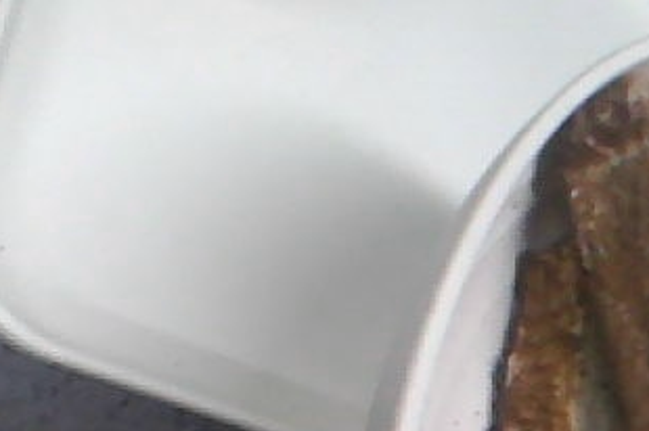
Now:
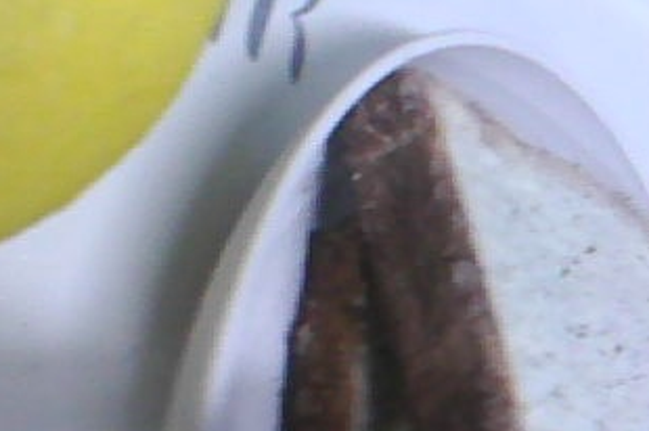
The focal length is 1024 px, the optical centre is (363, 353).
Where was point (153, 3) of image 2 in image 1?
out of view
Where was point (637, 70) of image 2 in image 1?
out of view
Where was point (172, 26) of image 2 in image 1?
out of view
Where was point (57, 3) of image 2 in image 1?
out of view
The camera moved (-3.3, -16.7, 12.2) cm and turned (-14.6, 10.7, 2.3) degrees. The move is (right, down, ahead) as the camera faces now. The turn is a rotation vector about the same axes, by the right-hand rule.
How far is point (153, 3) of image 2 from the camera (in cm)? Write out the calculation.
Match in image 1: out of view, so can't triangulate
Depth: about 9.9 cm
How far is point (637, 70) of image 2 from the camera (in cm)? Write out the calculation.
Match in image 1: out of view, so can't triangulate
Depth: about 33.7 cm
